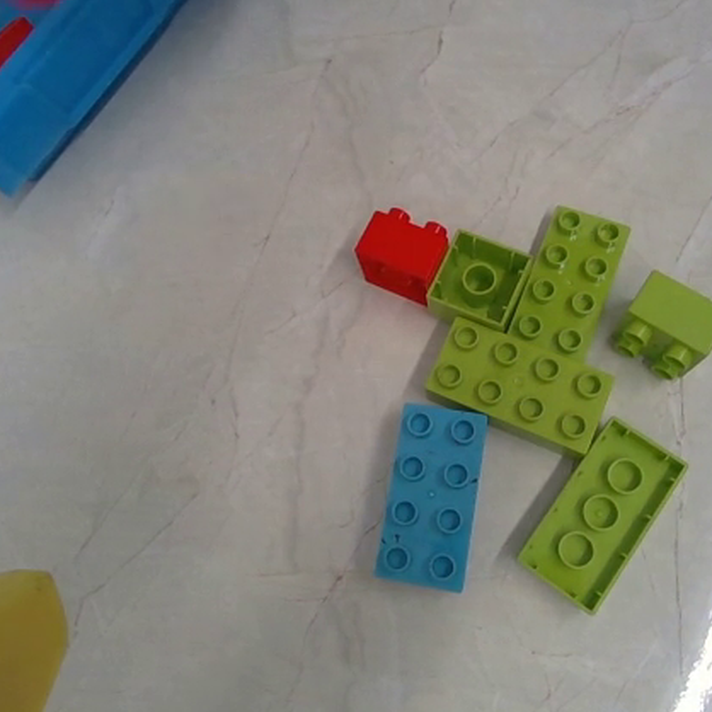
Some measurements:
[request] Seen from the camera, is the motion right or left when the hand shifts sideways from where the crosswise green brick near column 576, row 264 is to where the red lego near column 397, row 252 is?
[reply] left
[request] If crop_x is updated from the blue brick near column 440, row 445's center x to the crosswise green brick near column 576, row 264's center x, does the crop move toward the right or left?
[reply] right
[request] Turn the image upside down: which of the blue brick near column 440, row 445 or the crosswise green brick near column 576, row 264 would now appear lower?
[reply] the crosswise green brick
